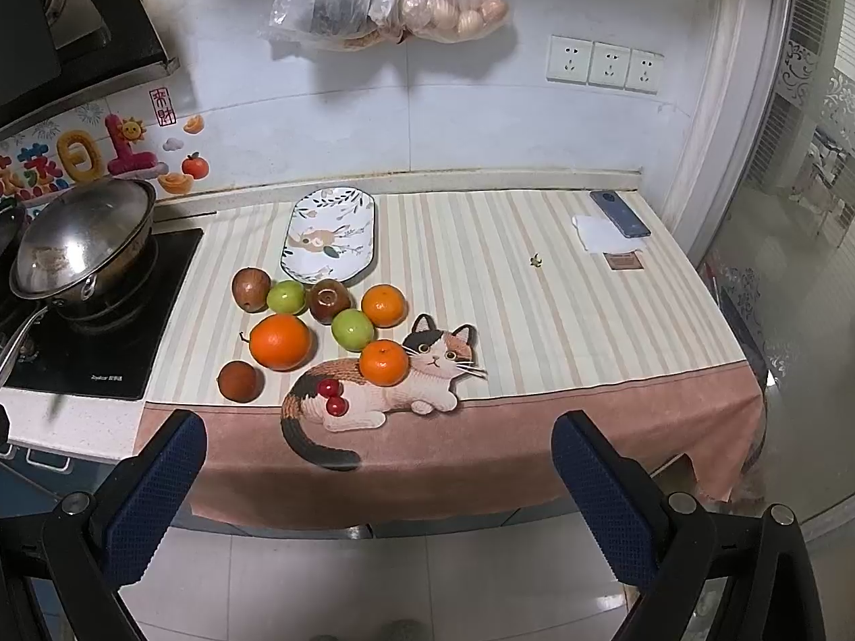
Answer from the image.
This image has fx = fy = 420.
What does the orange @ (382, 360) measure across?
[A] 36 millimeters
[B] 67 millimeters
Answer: B
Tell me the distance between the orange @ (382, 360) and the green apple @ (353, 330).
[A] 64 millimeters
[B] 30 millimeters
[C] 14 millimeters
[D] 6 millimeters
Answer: A
